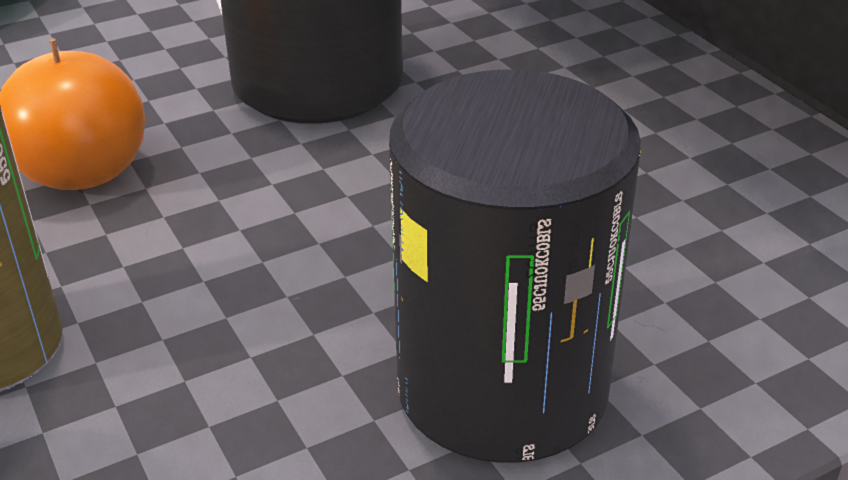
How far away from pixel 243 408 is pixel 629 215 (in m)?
0.152

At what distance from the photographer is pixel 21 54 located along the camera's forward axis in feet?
1.954

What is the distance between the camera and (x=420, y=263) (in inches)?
12.67

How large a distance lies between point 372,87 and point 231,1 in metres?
0.077

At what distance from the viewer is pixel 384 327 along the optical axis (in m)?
0.415

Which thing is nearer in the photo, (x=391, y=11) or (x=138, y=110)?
(x=138, y=110)

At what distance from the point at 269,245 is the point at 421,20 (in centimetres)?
22.0

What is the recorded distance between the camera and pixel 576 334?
328mm

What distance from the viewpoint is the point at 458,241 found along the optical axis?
0.306 metres

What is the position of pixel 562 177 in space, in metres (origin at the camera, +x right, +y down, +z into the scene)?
(0.038, -0.017, 0.298)

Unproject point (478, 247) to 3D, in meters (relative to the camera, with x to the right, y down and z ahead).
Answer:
(0.015, 0.002, 0.304)

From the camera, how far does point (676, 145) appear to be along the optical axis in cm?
51.5

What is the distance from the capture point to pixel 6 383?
38.3 cm

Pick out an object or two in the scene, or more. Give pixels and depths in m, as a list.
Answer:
- can (509, 259): 0.305 m

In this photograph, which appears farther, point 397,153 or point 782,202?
point 782,202

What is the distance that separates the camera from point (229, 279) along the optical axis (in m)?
0.438
